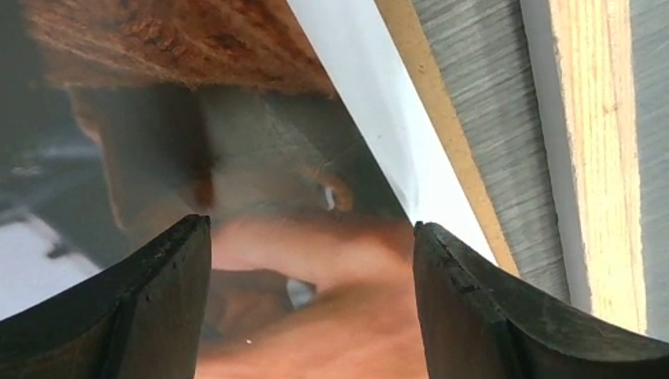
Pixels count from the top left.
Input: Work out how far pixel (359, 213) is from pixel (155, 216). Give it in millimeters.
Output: Just about 54 millimeters.
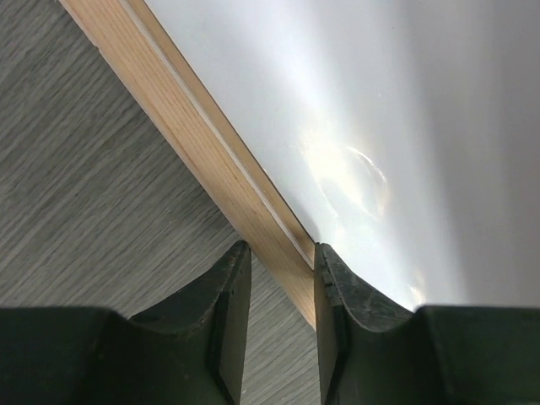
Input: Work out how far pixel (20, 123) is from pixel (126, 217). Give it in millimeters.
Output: Just about 51 millimeters.
